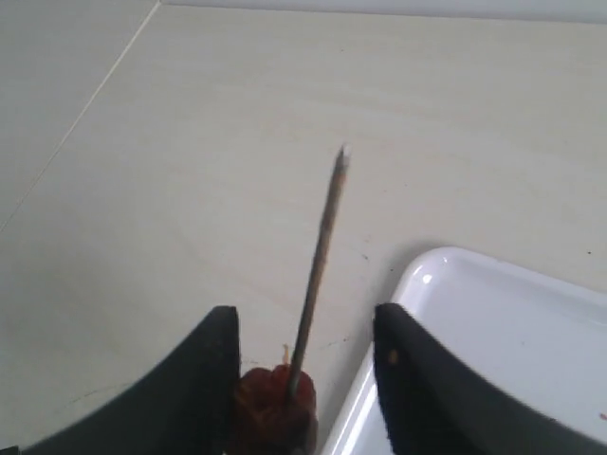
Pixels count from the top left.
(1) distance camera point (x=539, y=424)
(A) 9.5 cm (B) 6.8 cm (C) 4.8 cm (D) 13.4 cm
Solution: (B) 6.8 cm
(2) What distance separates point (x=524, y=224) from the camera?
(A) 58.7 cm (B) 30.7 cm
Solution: (B) 30.7 cm
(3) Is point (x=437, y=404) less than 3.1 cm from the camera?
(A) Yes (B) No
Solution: (B) No
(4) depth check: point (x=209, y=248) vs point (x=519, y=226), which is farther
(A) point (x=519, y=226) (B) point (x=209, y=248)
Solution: (B) point (x=209, y=248)
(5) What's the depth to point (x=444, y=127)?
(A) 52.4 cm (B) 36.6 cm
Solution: (B) 36.6 cm
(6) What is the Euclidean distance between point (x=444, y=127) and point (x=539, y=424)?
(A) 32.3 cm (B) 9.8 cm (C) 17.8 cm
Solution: (A) 32.3 cm
